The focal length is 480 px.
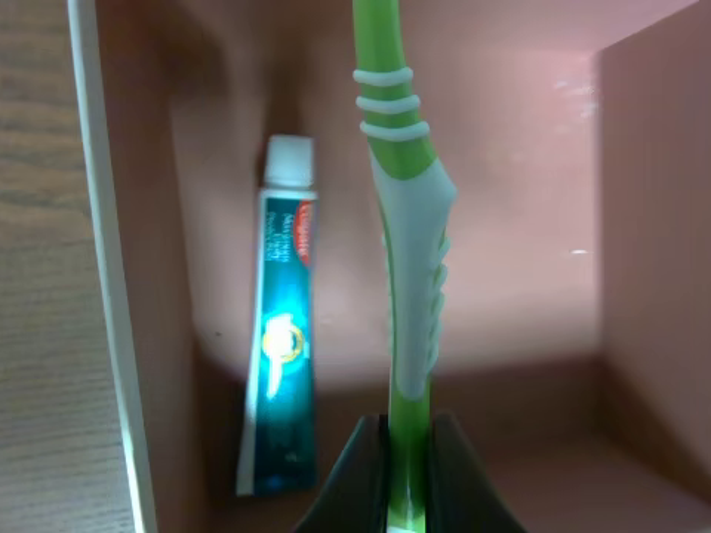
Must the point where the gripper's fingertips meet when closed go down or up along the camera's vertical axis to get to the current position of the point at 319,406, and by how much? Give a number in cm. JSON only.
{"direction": "down", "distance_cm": 2.7}

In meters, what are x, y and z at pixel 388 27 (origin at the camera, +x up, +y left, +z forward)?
(0.034, -0.005, 0.068)

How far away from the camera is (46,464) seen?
19.5 cm

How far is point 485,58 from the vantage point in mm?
206

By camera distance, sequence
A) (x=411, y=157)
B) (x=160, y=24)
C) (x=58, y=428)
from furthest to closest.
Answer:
(x=58, y=428)
(x=160, y=24)
(x=411, y=157)

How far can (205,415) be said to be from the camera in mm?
198

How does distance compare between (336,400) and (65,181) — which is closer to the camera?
(65,181)

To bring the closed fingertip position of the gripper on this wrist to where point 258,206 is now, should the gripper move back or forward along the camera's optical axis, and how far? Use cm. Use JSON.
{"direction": "forward", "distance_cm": 8.9}

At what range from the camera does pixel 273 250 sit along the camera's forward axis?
0.183 meters

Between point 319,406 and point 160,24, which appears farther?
point 319,406

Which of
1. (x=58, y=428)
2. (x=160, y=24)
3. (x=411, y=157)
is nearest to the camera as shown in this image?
(x=411, y=157)

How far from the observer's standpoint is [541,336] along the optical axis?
224 mm

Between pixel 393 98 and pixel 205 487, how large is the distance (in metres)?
0.177

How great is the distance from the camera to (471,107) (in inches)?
8.16

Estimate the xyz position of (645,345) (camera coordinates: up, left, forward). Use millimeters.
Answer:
(-34, -123, 194)

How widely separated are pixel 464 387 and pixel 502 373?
20 millimetres

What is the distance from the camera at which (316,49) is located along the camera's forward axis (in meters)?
0.195

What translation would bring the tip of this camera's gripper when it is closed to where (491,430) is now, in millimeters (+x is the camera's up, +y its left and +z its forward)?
(-44, -57, 129)

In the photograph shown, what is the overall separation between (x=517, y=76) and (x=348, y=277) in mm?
117

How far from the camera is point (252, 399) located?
195 mm

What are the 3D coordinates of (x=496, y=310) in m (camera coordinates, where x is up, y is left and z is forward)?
(-0.020, -0.066, 0.219)

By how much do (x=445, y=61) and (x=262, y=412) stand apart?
16.5 centimetres

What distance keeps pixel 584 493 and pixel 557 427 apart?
0.045m

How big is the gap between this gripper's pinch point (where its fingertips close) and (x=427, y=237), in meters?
0.043

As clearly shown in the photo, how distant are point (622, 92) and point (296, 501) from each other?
21.8cm

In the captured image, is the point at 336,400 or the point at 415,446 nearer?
the point at 415,446

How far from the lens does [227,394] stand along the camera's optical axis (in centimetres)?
20.2
